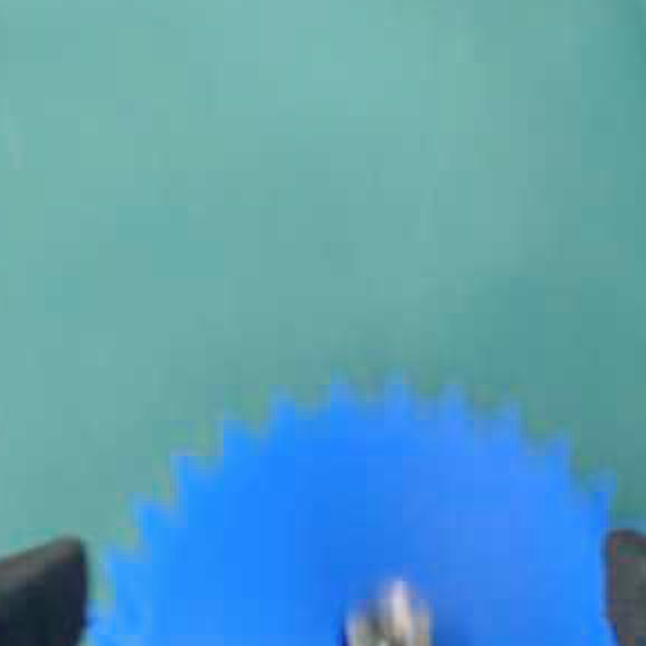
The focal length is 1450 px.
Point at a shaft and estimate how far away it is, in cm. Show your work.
Position in the image: (390, 638)
Opposite edges: (343, 641), (432, 641)
Apparent span = 432 - 343 = 89 px
Actual span ≈ 1.2 cm
Depth = focal length × actual span / apparent span = 1450 × 1.2 / 89 = 19.6 cm
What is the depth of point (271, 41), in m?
0.26
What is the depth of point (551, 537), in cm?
20.4
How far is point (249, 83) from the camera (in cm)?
25.7
